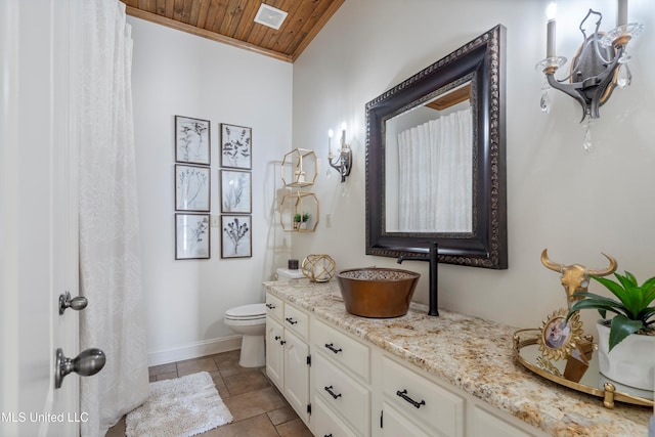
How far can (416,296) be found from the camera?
5.70ft

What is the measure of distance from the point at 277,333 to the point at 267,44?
9.11ft

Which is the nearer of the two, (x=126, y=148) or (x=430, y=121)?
(x=430, y=121)

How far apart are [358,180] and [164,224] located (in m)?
1.77

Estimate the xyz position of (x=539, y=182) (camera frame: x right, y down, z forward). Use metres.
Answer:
(0.81, -0.14, 1.18)

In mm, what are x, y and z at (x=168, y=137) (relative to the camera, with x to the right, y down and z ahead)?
(-1427, -725, 2764)

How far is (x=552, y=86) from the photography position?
1.06m

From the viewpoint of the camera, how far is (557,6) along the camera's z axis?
1127mm

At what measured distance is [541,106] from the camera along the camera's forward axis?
110 centimetres

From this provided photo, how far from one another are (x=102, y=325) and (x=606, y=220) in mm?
2361

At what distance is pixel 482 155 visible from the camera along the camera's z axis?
1354 mm

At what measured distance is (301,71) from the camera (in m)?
3.18

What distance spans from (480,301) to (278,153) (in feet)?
8.18

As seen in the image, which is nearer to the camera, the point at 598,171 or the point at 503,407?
the point at 503,407

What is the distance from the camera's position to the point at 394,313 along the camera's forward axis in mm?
1368

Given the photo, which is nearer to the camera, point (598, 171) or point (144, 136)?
point (598, 171)

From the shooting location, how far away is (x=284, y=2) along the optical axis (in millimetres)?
2523

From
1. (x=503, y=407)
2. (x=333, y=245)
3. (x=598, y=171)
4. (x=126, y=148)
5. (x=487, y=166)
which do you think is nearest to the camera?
(x=503, y=407)

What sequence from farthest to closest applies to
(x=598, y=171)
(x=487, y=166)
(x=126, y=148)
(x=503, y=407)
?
(x=126, y=148) > (x=487, y=166) > (x=598, y=171) > (x=503, y=407)

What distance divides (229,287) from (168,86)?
1.93 m

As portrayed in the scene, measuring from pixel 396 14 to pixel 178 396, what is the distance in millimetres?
2904

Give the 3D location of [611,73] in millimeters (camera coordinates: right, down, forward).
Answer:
(875, -448, 950)

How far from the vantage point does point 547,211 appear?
1.16 m
